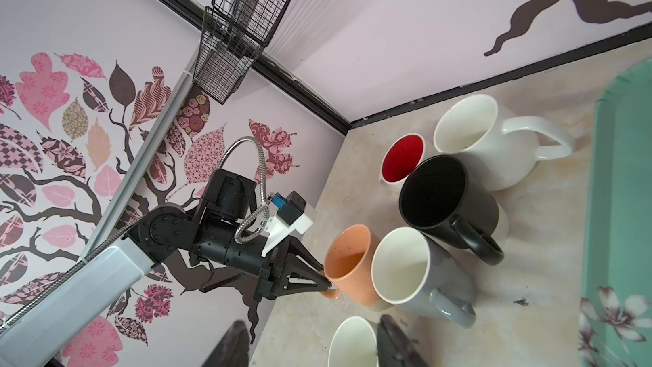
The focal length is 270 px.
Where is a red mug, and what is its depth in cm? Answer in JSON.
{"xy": [406, 152], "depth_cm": 43.9}
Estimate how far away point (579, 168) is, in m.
0.287
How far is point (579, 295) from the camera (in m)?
0.244
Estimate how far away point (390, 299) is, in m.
0.292
